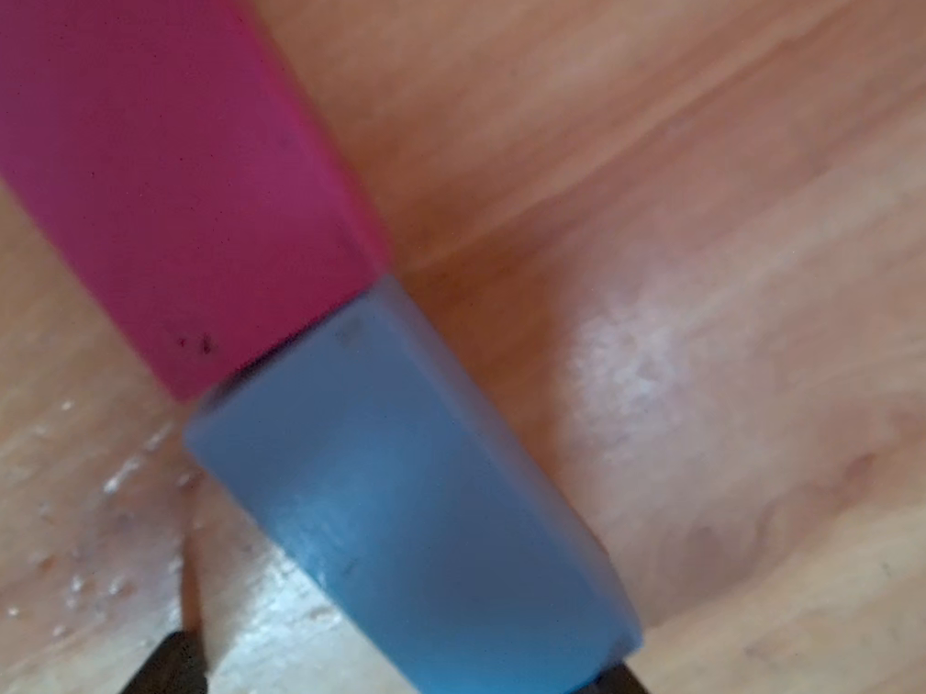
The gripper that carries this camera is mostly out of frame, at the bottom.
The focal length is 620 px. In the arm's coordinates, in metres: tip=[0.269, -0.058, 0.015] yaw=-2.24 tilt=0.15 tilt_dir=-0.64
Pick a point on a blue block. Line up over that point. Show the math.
Blue block: pixel (356, 442)
Spot straight below the gripper: (389, 642)
Offset right in the picture: about -0.004 m
Offset up in the picture: about 0.044 m
Picture right, in the arm's axes = (cos(yaw), sin(yaw)) = (cos(-2.24), sin(-2.24)) = (-0.620, -0.784)
Picture up, in the arm's axes = (-sin(yaw), cos(yaw)) = (0.784, -0.620)
Move = offset right * picture right + offset up * picture up = -0.004 * (-0.620, -0.784) + 0.044 * (0.784, -0.620) = (0.037, -0.024) m
Target = tip + move = (0.269, -0.058) + (0.037, -0.024) = (0.306, -0.082) m
Distance to move = sqrt(0.037^2 + (-0.024)^2) = 0.044 m
Lined up already (within 0.02 m)? 0.044 >= 0.02, so no
